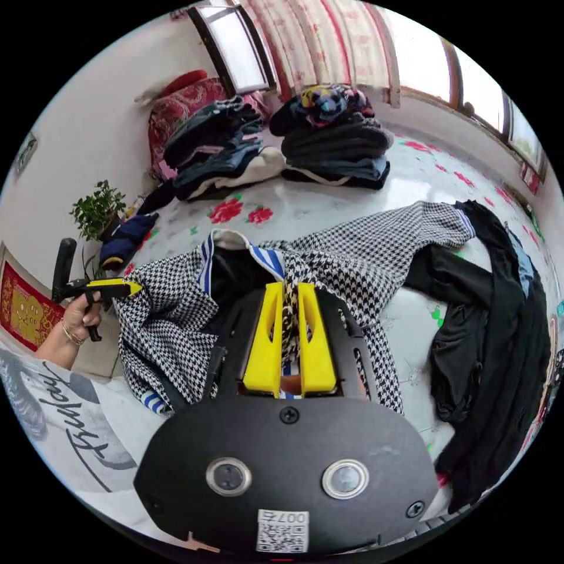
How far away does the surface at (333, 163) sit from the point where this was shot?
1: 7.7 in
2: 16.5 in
2
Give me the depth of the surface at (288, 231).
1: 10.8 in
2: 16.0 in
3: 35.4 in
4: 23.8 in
2
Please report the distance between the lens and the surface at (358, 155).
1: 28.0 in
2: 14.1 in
2
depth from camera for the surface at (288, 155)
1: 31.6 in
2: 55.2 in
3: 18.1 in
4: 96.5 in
3
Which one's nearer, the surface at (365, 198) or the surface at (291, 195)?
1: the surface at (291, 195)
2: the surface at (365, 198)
2
